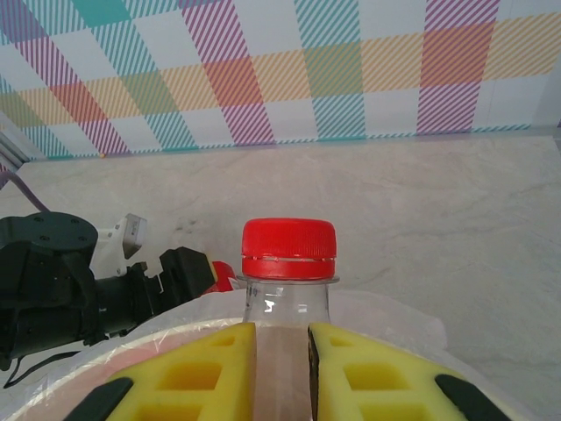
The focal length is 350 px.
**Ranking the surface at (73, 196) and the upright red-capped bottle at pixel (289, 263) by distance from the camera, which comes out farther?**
The surface at (73, 196) is further away.

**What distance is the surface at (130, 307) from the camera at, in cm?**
Estimated at 35.2 centimetres.

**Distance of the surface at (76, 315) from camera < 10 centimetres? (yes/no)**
no

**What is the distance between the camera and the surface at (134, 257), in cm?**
56.8 centimetres from the camera.

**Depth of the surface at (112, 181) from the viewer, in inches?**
About 28.1 inches.

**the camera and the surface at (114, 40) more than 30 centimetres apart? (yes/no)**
yes

